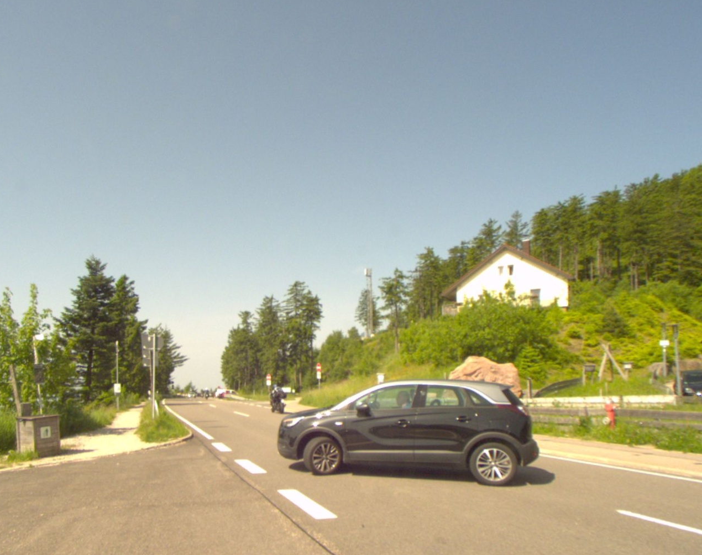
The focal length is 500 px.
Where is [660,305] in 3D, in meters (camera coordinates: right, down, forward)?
(27.29, 3.20, 51.70)

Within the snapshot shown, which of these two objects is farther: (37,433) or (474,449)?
(37,433)

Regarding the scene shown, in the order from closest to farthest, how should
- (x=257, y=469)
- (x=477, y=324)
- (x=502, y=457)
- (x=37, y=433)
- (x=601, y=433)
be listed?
(x=502, y=457) → (x=257, y=469) → (x=37, y=433) → (x=601, y=433) → (x=477, y=324)

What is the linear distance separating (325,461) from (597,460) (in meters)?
6.66

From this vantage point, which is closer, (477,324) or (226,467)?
(226,467)

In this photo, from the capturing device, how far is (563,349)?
124 feet

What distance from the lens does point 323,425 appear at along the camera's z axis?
804 centimetres

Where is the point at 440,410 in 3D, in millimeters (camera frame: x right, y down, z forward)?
(1318, 2050, 7830)

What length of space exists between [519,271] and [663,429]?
4364cm

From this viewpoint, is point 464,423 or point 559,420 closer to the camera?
point 464,423

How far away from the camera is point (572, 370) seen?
35323mm

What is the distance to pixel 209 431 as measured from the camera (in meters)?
16.0

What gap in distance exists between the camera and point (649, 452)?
40.6 ft

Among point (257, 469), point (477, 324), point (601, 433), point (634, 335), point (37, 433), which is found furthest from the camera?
point (634, 335)

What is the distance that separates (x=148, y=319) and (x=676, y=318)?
51.3 metres

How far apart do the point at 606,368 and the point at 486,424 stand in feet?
110

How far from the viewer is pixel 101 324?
34018 millimetres

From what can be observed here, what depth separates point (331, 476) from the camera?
7.81m

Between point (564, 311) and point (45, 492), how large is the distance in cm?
4793

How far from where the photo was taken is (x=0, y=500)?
6182 mm

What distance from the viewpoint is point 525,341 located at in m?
39.2

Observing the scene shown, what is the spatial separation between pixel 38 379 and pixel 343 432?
1023 centimetres

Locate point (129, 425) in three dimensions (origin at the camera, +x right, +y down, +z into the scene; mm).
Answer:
(-9417, 6094, 19362)
